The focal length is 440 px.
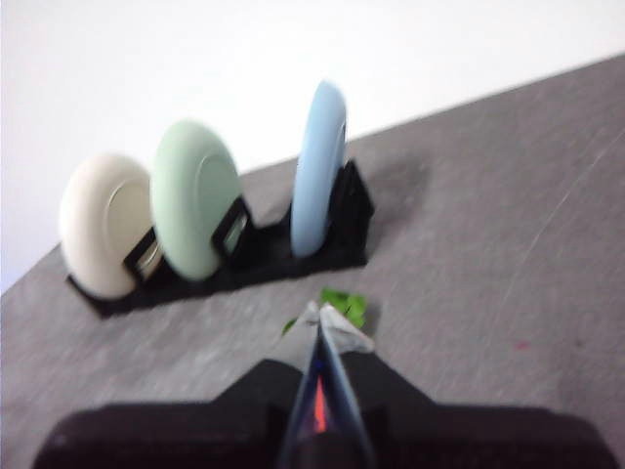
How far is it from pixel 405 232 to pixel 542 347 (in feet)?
0.688

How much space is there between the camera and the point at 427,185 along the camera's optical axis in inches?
22.32

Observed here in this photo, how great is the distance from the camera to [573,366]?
0.298 m

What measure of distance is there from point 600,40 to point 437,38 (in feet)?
0.764

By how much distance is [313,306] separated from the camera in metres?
0.140

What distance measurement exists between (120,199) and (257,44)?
370 mm

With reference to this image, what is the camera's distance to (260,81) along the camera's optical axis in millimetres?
778

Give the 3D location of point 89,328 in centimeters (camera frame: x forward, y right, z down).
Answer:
(61.7, -32.2, 13.3)

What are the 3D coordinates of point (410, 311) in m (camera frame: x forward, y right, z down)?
(0.400, 0.082, 0.071)

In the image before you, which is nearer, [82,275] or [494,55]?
[82,275]

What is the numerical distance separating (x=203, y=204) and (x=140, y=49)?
455 millimetres

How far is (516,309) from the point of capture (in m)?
0.355

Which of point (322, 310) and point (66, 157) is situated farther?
point (66, 157)

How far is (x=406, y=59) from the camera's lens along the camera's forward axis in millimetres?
710

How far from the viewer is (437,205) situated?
519 millimetres

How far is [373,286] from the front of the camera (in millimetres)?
448

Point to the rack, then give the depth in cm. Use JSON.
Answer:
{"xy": [234, 266], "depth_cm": 54.7}

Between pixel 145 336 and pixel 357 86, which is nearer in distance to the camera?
pixel 145 336
